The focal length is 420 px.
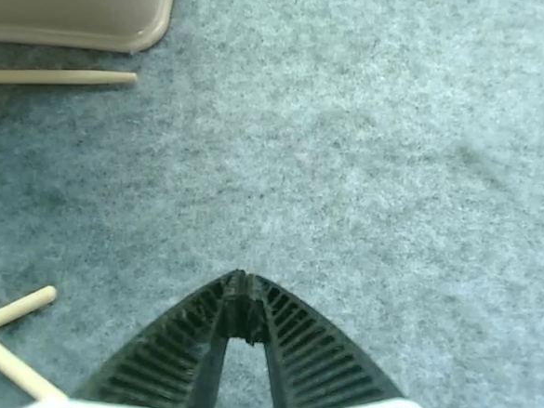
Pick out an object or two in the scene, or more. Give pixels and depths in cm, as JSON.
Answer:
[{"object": "grey carpet", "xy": [384, 148], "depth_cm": 17.6}]

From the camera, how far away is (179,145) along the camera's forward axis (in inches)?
6.74

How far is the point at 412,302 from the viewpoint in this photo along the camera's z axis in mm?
153

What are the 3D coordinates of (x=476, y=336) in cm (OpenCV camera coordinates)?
(7.3, 4.7, 14.9)

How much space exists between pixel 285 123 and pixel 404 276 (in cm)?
7.8

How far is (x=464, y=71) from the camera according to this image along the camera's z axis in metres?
0.19

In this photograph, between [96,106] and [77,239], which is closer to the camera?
[77,239]

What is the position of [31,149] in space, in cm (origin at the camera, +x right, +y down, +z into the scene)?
(-9.5, -2.2, 16.6)

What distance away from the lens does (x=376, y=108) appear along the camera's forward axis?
18.3cm

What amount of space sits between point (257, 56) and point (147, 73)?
0.05 meters

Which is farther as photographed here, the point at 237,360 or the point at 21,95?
the point at 21,95

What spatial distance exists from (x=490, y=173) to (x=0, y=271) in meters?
0.19

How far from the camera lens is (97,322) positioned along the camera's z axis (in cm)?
14.5

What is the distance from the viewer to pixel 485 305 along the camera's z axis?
0.504ft

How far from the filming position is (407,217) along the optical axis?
0.17 meters

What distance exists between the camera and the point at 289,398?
0.08 meters

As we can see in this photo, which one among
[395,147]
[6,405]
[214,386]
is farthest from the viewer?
[395,147]

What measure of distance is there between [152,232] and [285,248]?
0.05 m
